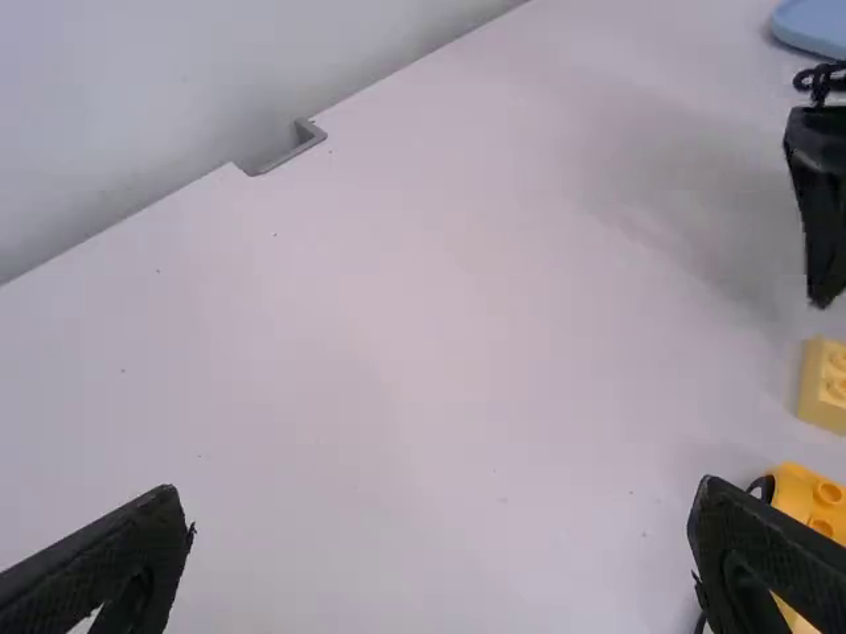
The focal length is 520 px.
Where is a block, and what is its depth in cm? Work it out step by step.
Pixel: (821, 408)
Opposite edges: (821, 337), (821, 425)
Apparent size = 425 − 337 = 88 px
Physical size ≈ 4.2 cm
Distance = focal length × physical size ÷ apparent size = 520 × 4.2 ÷ 88 = 24.8 cm
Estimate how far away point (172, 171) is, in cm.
36.9
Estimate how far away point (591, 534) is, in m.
0.213
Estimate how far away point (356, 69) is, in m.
0.430
